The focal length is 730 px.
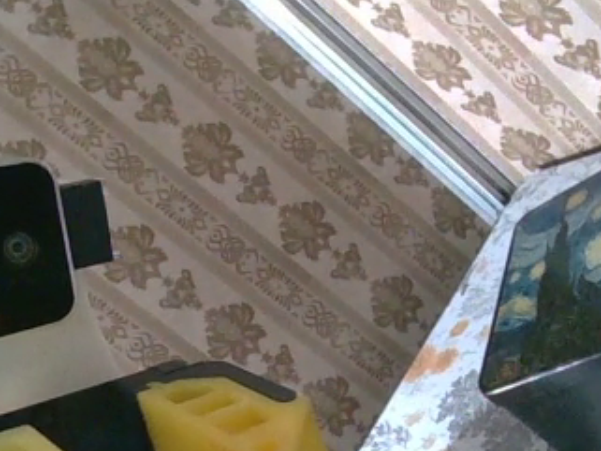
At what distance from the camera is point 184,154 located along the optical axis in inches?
30.80

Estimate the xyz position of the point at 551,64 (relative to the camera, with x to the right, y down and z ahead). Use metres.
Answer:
(0.232, -0.148, 0.716)

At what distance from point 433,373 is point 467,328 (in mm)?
55

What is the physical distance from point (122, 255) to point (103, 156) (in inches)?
4.08

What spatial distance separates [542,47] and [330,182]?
25.9cm

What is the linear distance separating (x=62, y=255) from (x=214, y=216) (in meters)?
0.60

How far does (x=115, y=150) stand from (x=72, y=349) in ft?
1.95

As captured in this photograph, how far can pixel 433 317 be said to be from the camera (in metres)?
0.87

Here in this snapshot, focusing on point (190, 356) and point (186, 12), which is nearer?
point (190, 356)

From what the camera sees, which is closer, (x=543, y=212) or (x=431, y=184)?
(x=543, y=212)

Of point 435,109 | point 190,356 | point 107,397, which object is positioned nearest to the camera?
point 107,397

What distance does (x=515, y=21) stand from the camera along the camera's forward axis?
70.0 centimetres

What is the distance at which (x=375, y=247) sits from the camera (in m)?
0.85

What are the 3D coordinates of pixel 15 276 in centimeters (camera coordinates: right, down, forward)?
(-7.1, 1.2, 17.6)

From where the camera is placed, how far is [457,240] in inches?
35.32

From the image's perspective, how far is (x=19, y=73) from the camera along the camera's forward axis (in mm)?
729

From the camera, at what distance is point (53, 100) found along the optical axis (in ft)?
2.42

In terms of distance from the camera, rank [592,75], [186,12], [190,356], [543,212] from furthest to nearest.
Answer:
[186,12]
[190,356]
[592,75]
[543,212]

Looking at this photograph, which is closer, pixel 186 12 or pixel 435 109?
pixel 186 12

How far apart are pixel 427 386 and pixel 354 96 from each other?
1.141 feet

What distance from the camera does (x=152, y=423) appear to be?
163 mm

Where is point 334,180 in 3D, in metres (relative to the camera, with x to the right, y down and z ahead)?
(0.037, -0.049, 0.846)

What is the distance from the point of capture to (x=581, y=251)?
490 mm
